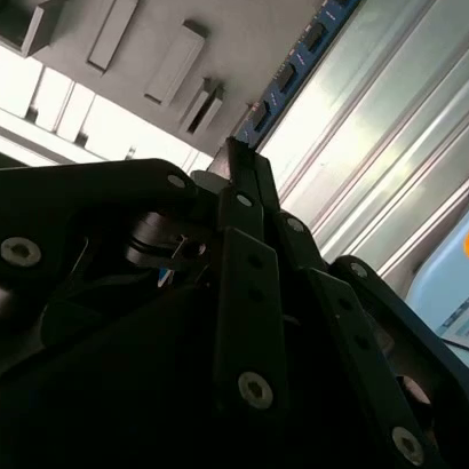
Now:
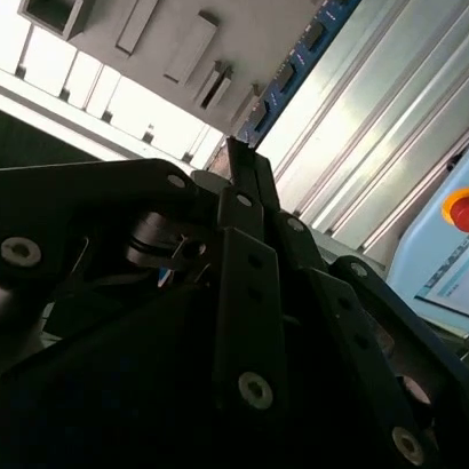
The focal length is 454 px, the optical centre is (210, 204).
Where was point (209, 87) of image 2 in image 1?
[198, 108]
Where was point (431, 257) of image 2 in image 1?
[450, 296]
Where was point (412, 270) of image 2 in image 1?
[429, 308]
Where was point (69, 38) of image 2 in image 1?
[30, 52]
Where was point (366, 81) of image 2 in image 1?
[381, 96]
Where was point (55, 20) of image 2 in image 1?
[12, 32]
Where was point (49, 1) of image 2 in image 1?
[6, 10]
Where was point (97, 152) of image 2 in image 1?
hidden
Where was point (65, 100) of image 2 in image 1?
[33, 121]
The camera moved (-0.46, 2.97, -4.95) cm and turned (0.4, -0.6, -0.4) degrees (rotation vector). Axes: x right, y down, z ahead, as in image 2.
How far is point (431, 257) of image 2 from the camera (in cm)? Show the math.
Match in image 1: (450, 296)
Lens distortion: small
With the camera's turn undone = (450, 296) rotated by (-0.4, 0.6, 0.4) degrees = (456, 302)
Shift in y = 302 - 257 = 45 px
Pixels from centre = 302 - 204 = 98 px
Depth = (focal length × move down - pixels from centre × move ahead) / shift = (454 × 2.97 - 98 × (-4.95)) / 45 = (1348.38 - (-485.1)) / 45 = 1833.48 / 45 = 40.7 cm
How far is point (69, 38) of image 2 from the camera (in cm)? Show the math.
Match in image 1: (30, 52)
Lens distortion: small
With the camera's turn undone = (30, 52) rotated by (-0.4, 0.6, 0.4) degrees = (37, 55)
Shift in x = 37 - 69 = -32 px
Pixels from centre = 37 - 210 = -173 px
Depth = (focal length × move right - pixels from centre × move ahead) / shift = (454 × (-0.46) - (-173) × (-4.95)) / (-32) = (-208.84 - 856.35) / (-32) = -1065.19 / (-32) = 33.3 cm
